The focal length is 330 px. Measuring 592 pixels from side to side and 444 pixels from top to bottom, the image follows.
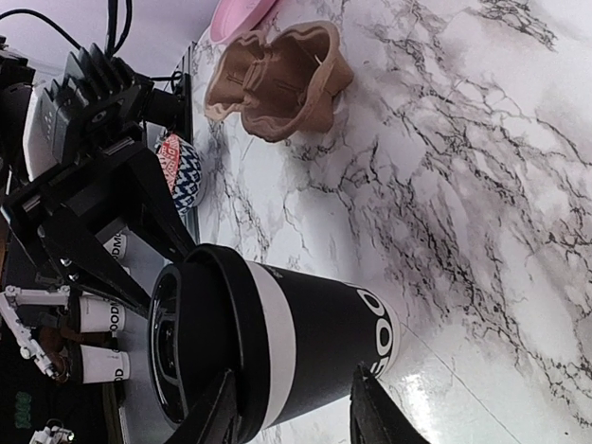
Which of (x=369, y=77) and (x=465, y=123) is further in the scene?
(x=369, y=77)

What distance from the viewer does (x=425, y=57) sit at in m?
0.194

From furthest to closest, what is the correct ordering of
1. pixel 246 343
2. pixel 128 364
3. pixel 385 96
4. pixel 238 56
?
pixel 128 364 > pixel 238 56 > pixel 385 96 > pixel 246 343

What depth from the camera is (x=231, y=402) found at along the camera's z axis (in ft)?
0.282

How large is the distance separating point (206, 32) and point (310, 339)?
0.654 metres

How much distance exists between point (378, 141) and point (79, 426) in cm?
105.5

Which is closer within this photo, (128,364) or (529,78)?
(529,78)

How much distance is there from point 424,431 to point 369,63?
10.11 inches

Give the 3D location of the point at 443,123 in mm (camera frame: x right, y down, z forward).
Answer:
(90, -60, 179)

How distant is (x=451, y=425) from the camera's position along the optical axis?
13.9 cm

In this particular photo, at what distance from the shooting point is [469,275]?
0.154 metres

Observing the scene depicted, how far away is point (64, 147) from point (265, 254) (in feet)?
0.659

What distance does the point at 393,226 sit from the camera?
0.195 metres

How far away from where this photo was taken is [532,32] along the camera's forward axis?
0.136 m

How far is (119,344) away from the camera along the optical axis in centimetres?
64.4

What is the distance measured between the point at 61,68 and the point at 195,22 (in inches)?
13.98

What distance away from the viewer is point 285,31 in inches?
9.91

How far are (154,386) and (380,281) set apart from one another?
14.0 centimetres

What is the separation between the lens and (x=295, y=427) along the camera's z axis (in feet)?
0.722

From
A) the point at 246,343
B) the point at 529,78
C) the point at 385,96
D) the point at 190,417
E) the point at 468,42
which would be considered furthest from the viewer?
the point at 385,96

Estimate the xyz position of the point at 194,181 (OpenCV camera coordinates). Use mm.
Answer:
(-118, -47, 366)

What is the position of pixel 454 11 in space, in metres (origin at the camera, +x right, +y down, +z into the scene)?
(0.112, -0.147, 0.179)

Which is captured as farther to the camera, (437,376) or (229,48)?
(229,48)
